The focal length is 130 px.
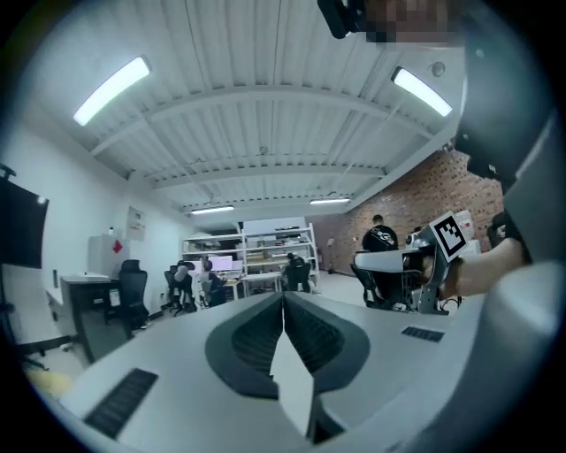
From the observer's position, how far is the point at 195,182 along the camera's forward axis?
326.6cm

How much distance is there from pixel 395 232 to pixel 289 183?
12.853ft

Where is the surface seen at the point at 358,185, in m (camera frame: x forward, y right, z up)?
(4.891, 3.004, 1.522)

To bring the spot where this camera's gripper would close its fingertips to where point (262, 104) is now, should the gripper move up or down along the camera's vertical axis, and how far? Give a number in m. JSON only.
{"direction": "up", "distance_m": 1.944}

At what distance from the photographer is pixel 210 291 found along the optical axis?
8.795ft

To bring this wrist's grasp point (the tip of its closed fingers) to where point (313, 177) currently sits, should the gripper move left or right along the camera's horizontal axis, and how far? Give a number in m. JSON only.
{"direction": "right", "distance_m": 0.949}

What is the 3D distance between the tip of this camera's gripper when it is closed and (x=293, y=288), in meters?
3.61

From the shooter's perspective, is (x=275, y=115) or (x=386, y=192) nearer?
(x=275, y=115)

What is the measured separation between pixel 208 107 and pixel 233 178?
6.283ft

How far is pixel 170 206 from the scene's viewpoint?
14.185ft

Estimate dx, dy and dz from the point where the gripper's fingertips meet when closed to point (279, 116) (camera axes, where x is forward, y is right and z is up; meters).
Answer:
(1.844, -0.086, 1.907)

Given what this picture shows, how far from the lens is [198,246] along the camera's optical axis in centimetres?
537.2

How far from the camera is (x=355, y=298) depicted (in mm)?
3438

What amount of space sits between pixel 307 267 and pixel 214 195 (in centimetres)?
418.1

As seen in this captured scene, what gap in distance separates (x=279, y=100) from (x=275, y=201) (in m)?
4.20

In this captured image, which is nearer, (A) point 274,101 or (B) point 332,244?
(A) point 274,101

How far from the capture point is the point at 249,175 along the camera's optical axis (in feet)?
11.07

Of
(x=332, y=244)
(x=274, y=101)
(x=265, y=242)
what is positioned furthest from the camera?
(x=332, y=244)

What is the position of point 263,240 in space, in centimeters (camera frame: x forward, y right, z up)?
(553.9, -89.9, -73.3)

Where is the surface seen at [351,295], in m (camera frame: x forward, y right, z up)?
(3.733, 2.167, -2.339)

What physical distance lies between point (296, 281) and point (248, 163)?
333.7 centimetres

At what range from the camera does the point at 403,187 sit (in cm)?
306.4

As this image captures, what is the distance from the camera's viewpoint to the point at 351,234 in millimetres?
6197

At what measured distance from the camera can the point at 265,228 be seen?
657.6 centimetres

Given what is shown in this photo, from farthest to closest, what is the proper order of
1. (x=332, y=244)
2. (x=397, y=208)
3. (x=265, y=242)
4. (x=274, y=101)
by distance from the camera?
(x=332, y=244) → (x=265, y=242) → (x=397, y=208) → (x=274, y=101)

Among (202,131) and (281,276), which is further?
(281,276)

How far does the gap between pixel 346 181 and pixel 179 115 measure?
16.696ft
